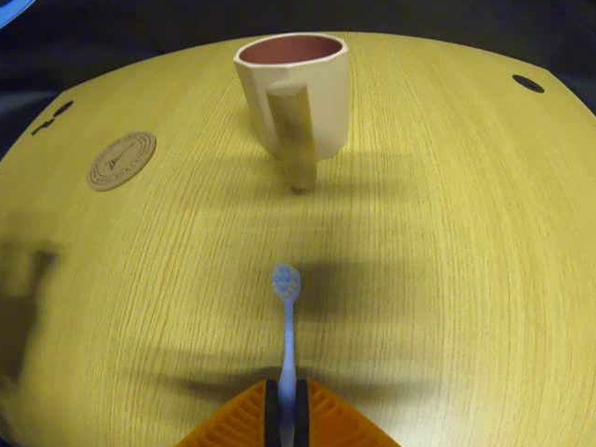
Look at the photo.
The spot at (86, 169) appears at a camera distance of 29 centimetres.
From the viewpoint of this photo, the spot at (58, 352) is 17 centimetres away.
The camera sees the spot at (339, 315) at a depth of 17 centimetres.
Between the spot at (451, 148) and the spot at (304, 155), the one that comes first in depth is the spot at (304, 155).
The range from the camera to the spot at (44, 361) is 16 centimetres.
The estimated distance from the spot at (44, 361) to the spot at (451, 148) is 42 centimetres.
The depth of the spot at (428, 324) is 15 centimetres.
